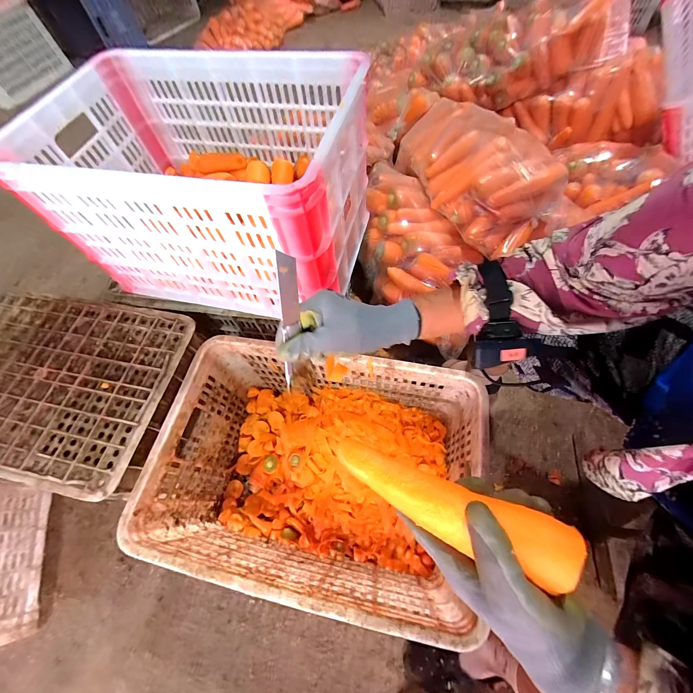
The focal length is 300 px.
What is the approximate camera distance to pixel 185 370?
23.94 inches

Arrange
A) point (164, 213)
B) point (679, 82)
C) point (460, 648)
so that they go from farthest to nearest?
point (679, 82) > point (164, 213) > point (460, 648)

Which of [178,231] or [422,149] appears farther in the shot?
[422,149]

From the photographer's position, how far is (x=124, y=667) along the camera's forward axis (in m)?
0.568

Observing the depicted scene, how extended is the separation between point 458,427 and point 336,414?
0.241 metres

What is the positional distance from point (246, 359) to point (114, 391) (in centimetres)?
23.3

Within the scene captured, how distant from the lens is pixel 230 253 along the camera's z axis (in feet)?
1.539

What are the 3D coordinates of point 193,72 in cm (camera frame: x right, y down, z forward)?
(-27.3, -48.8, 53.7)

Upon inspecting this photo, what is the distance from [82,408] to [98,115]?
530 millimetres

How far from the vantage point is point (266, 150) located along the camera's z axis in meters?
0.631

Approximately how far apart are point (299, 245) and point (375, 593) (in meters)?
0.521

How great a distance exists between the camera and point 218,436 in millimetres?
642

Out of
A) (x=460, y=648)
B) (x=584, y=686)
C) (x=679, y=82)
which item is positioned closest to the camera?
(x=584, y=686)

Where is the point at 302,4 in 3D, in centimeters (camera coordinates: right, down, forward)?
(-22.9, -178.8, 157.4)

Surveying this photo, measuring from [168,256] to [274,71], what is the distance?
0.365 m

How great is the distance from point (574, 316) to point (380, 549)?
56.0cm

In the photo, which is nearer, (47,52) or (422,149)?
(422,149)

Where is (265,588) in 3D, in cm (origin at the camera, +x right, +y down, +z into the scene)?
(-10.5, 31.4, 39.0)

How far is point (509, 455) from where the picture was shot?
70.1cm

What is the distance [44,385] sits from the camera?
552mm

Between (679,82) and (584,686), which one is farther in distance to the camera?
(679,82)

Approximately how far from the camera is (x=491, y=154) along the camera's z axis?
2.206ft

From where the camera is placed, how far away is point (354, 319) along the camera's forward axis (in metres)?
0.317
